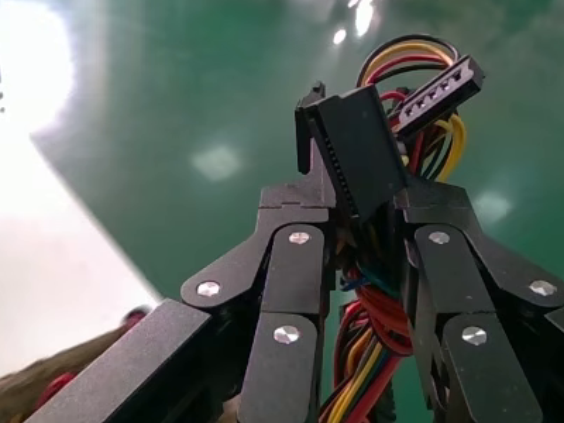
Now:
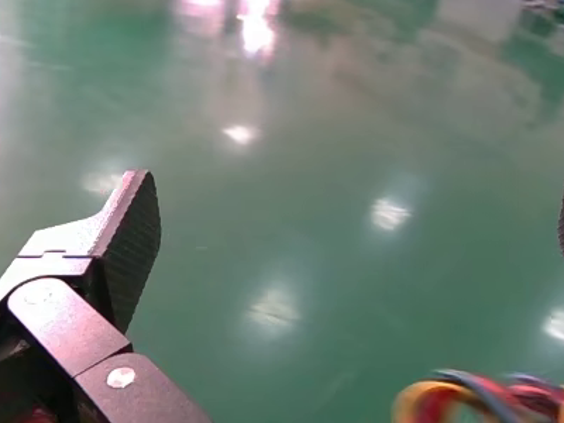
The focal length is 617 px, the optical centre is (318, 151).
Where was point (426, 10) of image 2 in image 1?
out of view
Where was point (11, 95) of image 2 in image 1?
[141, 80]
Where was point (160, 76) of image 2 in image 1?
[277, 64]
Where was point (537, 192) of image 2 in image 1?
out of view
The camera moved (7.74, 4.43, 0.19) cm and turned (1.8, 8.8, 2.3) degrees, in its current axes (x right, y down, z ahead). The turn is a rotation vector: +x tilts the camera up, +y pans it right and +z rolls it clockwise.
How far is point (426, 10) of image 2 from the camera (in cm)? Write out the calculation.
In image 1: out of view, so can't triangulate
Depth ≈ 457.3 cm
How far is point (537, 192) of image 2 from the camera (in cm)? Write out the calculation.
In image 1: out of view, so can't triangulate
Depth ≈ 267.3 cm
